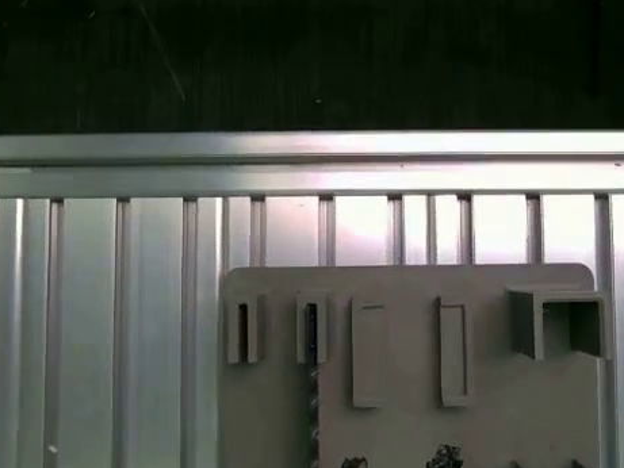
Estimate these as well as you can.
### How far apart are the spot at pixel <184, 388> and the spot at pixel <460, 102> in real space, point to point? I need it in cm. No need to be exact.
about 91 cm

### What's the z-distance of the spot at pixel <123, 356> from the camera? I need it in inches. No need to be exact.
about 12 in

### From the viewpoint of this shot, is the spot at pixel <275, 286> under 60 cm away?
yes

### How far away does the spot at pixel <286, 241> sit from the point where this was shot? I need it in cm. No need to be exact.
about 31 cm

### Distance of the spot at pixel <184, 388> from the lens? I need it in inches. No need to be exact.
about 12 in

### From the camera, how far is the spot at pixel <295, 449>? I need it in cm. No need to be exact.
about 30 cm

